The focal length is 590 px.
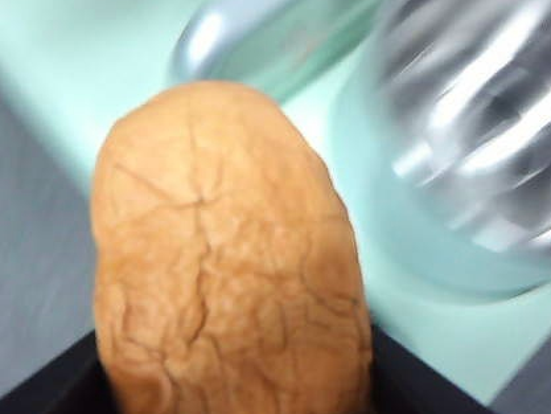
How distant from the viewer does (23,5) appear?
28.8 centimetres

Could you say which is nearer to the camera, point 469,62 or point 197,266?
point 197,266

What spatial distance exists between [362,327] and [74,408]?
0.161ft

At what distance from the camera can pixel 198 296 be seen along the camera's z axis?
3.58 inches

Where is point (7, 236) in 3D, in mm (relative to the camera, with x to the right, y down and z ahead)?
(-158, 17, 343)

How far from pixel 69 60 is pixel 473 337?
24.2 centimetres

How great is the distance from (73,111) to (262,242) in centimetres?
21.3

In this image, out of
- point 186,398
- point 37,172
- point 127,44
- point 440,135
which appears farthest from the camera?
point 37,172

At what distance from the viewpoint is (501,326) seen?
1.020 feet

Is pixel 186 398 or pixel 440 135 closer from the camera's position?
pixel 186 398

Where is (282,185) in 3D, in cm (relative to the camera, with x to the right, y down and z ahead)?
(0.1, -0.4, 10.0)

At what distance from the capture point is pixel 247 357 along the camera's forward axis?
0.09m

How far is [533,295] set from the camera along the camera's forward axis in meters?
0.32

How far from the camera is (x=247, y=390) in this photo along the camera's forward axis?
9.0 centimetres

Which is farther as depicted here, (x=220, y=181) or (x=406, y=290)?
(x=406, y=290)

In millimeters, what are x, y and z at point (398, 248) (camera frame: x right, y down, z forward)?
(58, 20, 290)

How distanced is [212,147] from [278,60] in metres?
0.21

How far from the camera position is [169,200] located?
0.10 m

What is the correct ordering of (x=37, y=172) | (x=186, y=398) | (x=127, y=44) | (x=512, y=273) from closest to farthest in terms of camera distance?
(x=186, y=398), (x=512, y=273), (x=127, y=44), (x=37, y=172)

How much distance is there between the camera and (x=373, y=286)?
0.31 metres

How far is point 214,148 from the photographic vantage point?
100 millimetres

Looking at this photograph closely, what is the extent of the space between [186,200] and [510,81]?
19.0cm

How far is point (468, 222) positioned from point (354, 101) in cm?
7.5
